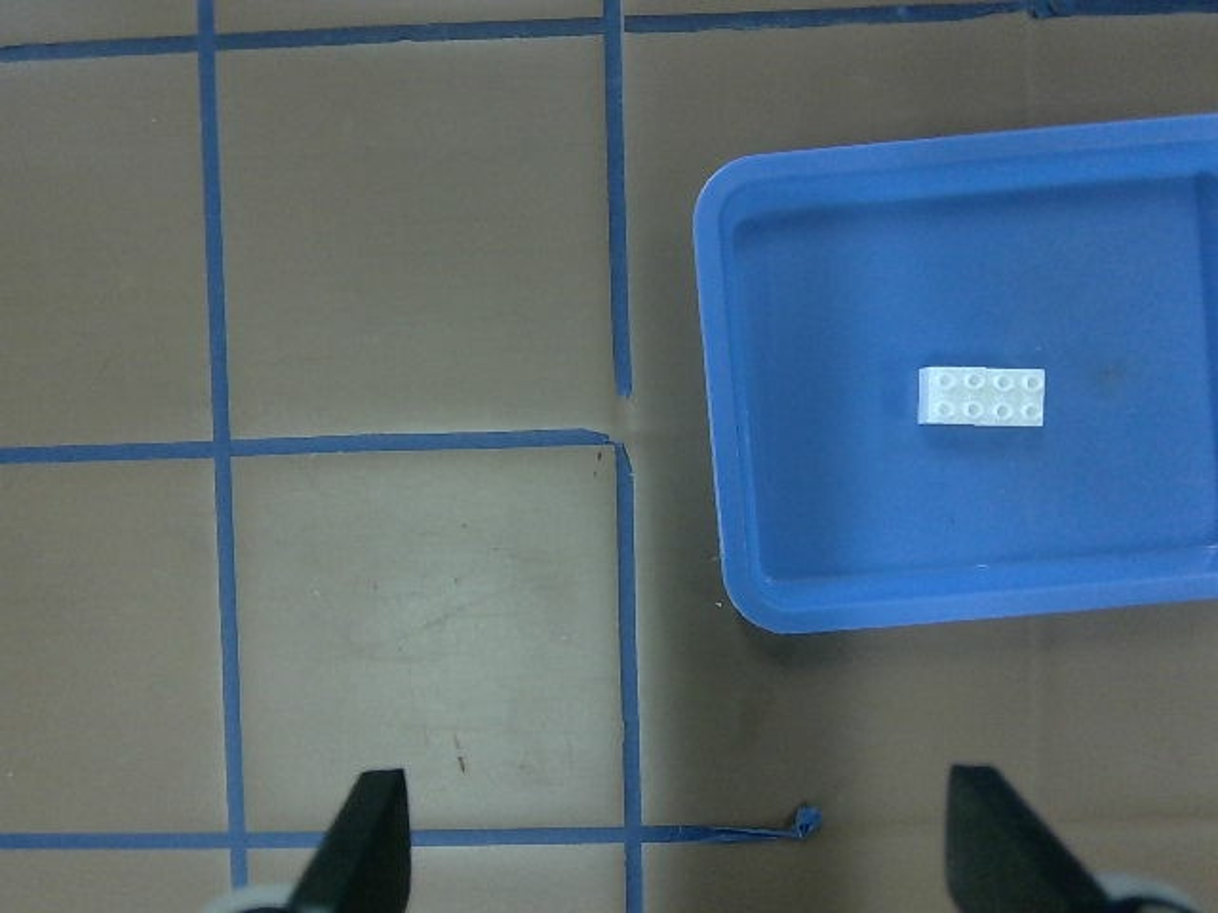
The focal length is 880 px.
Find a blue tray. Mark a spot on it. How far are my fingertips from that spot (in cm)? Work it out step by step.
Where the fingertips would meet: at (682, 775), depth ~ 16.0 cm
Blue tray: at (1055, 248), depth ~ 51.0 cm
Forward = object depth - fingertip depth = 51.0 - 16.0 = 35.0 cm
Right of the fingertips ~ 24.2 cm
Down from the fingertips ~ -17.9 cm
Straight-line distance = sqrt(forward**2 + right**2 + down**2) = sqrt(35.0**2 + 24.2**2 + (-17.9)**2) = 46.2 cm
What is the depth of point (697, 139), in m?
0.51
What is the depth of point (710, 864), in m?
0.53
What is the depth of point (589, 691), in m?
0.53
